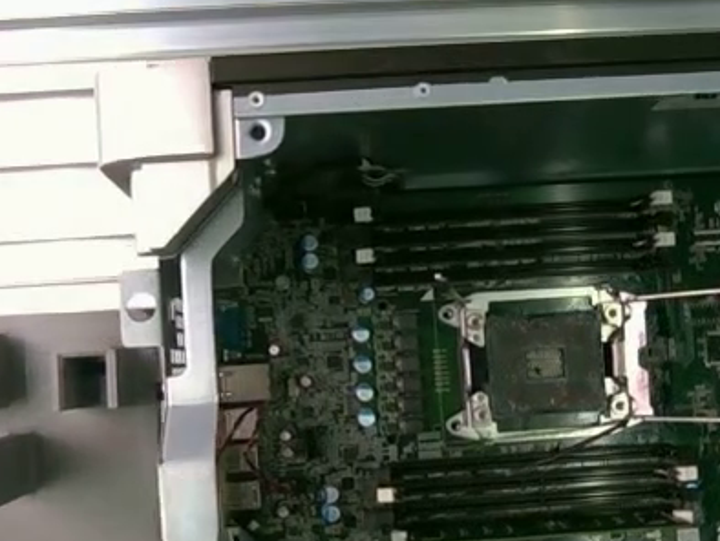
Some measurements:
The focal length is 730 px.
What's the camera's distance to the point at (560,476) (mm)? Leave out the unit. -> 359
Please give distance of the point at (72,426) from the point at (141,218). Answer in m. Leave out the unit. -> 0.191
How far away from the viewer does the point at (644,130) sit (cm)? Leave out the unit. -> 30.0
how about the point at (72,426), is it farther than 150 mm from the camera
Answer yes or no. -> yes
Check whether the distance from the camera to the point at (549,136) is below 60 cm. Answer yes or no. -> yes
